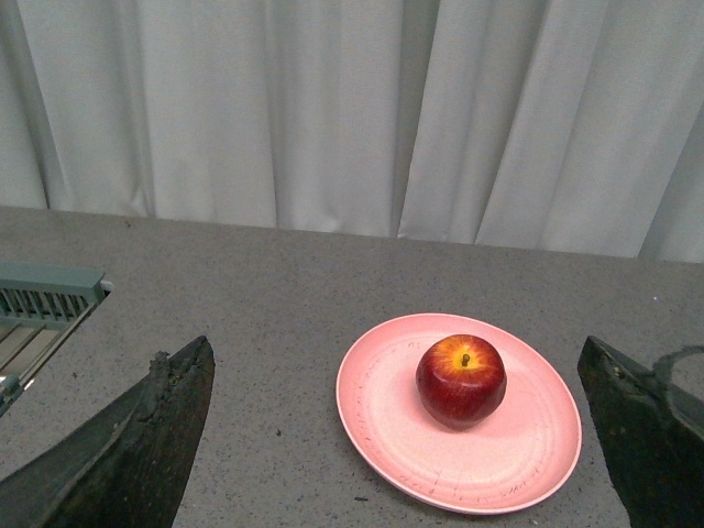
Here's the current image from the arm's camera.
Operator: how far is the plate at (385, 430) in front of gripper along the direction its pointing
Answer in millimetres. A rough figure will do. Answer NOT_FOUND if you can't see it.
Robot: Along where the gripper points, the separation between its tips and the plate at (385, 430) is 198 mm.
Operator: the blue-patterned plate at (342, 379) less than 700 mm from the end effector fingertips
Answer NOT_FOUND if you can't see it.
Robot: NOT_FOUND
